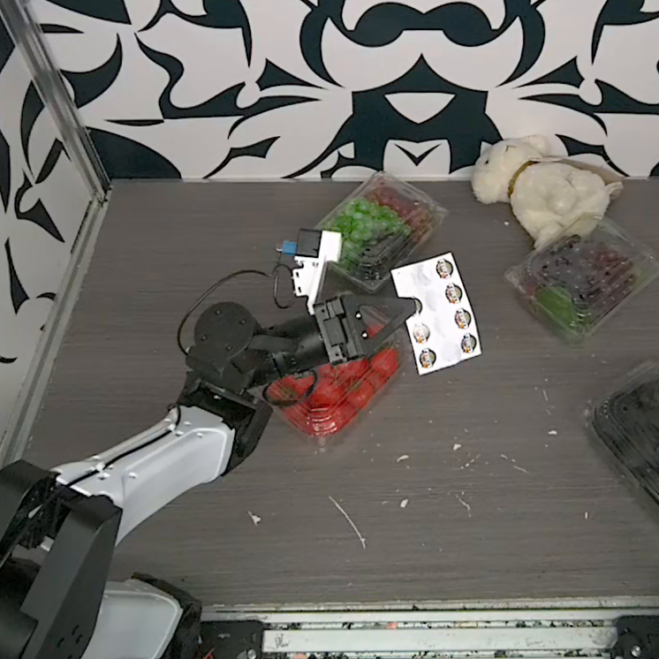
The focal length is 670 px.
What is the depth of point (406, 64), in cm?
109.3
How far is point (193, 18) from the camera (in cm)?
101.6
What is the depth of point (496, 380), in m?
0.98
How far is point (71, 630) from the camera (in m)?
0.44
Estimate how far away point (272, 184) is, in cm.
124.6
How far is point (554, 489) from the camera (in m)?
0.88
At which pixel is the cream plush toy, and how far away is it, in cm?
(555, 193), 106.3 cm
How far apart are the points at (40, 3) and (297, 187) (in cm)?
50.0
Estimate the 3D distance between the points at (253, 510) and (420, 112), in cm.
68.5
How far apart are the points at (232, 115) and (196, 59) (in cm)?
11.7
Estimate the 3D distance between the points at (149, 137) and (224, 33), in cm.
26.8
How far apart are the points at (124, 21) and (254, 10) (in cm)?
19.8
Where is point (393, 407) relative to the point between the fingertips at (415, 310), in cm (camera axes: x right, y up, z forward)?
-2.2, -16.0, 23.9
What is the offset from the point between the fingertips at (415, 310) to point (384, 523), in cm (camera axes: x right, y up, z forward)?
-3.4, -28.5, 14.3
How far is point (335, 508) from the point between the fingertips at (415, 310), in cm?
32.3
